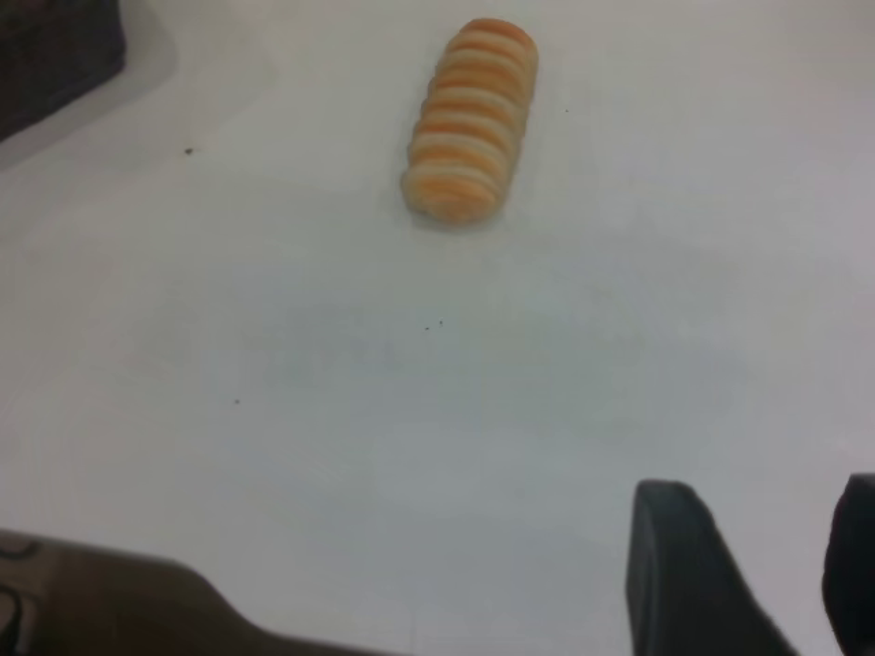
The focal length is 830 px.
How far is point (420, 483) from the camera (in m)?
0.431
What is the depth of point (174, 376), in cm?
45.5
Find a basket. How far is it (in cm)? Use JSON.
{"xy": [48, 56], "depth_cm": 49.2}
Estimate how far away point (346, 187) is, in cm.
51.1
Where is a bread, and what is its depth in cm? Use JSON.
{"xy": [468, 122], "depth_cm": 48.4}
